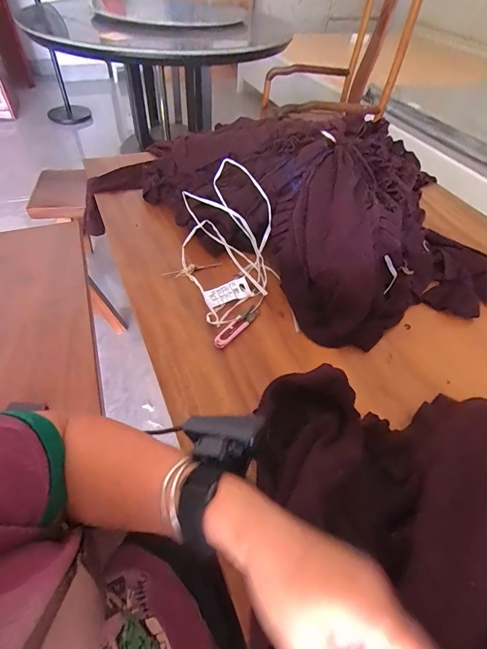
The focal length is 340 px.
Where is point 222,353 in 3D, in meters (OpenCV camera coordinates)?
(-0.029, 0.041, 0.474)

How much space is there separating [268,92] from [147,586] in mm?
2031

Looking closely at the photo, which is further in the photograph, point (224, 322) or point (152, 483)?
point (224, 322)

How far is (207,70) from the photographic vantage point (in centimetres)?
174.1

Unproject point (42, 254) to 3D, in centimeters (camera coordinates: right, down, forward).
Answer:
(-52.4, -18.3, 87.2)

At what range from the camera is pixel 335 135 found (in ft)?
1.843

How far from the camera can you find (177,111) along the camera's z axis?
2.236 metres

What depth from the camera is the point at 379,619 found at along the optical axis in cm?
17.6

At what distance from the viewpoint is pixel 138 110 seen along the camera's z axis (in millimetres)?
2315

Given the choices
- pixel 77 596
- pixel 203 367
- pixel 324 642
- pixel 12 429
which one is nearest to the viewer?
pixel 324 642

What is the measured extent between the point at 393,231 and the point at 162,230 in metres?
0.406

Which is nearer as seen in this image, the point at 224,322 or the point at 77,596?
the point at 77,596

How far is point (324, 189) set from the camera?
19.36 inches

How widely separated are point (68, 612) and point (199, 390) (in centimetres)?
26.4

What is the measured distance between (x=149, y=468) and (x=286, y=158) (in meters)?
0.509

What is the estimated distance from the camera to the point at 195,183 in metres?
0.647

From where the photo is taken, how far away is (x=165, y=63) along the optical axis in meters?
1.670

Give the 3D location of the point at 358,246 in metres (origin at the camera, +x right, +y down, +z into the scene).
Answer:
(0.165, -0.112, 0.479)

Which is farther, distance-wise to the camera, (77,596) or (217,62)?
(217,62)

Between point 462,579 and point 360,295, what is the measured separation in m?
0.346

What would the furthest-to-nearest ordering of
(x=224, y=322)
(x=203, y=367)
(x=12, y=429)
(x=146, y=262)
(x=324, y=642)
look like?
(x=146, y=262)
(x=224, y=322)
(x=203, y=367)
(x=12, y=429)
(x=324, y=642)

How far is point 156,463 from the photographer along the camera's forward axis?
270 mm

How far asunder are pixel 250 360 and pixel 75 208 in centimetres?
103.3
